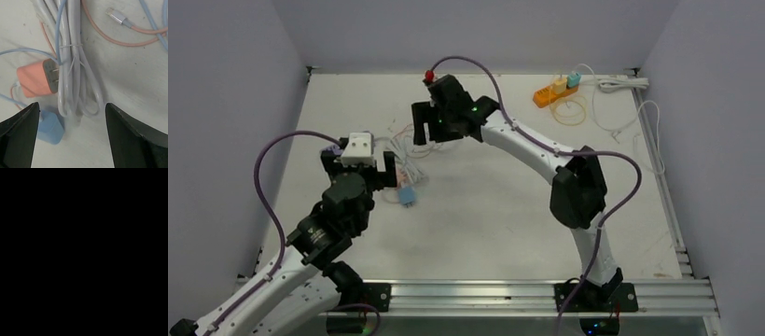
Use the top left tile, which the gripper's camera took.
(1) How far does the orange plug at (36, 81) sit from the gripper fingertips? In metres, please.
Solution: roughly 0.075 metres
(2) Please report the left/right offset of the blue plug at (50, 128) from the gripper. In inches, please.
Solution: left: 1.0 inches
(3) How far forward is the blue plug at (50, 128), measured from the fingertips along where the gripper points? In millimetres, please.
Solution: roughly 13 millimetres
